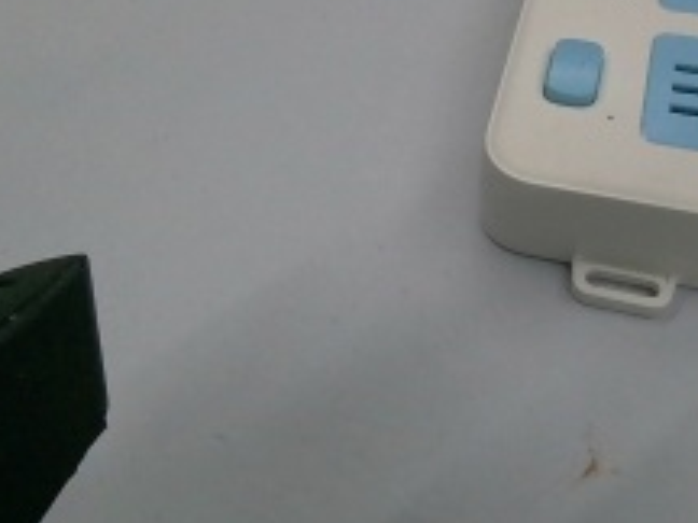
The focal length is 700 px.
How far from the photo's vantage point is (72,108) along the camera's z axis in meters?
0.21

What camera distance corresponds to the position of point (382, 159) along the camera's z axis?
185mm

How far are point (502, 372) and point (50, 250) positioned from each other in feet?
0.39

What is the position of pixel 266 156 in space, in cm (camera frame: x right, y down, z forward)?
(-2.2, -2.8, 19.1)

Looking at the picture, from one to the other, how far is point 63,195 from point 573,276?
13.4 cm

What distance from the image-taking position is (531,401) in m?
0.14

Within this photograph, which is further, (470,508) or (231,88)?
(231,88)

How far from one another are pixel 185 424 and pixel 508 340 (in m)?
0.07

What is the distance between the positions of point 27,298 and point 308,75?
5.53 inches

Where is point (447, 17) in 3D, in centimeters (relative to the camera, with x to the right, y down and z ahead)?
(3.0, -7.4, 21.3)

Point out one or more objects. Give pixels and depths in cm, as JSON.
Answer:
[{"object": "strip", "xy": [660, 127], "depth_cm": 14.3}]

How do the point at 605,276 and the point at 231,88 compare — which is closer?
the point at 605,276

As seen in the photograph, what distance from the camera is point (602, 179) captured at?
0.14 metres

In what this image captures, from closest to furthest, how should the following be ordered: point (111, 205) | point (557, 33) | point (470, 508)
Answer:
point (470, 508) < point (557, 33) < point (111, 205)

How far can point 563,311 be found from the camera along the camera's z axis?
155 mm

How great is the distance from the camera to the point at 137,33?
22.6 centimetres

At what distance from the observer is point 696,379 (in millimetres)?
142

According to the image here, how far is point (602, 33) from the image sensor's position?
0.525 feet
